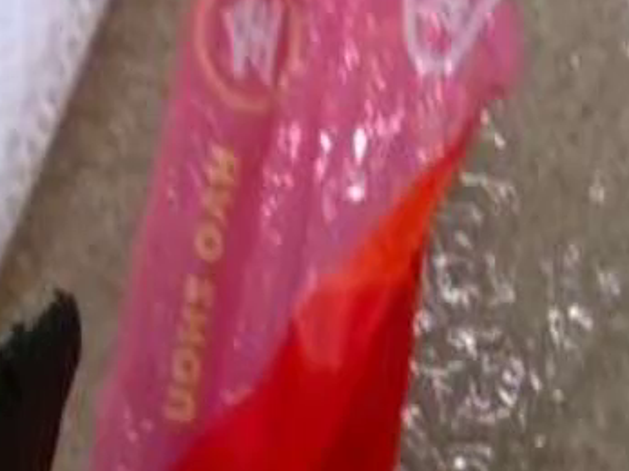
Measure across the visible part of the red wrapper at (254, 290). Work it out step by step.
Actual size ≈ 4.4 cm
Edge pixels: (132, 263), (416, 327)
Size in the image = √((416 − 132)² + (327 − 263)²) = 291 px
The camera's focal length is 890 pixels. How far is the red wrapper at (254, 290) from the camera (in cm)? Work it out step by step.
Distance = focal length × actual size / size in the image = 890 × 4.4 / 291 = 13.5 cm
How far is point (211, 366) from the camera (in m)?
0.132
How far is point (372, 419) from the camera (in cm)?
13.1
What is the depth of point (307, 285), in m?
0.130
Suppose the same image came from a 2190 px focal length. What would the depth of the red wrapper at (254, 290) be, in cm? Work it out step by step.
Distance = focal length × actual size / size in the image = 2190 × 4.4 / 291 = 33.1 cm
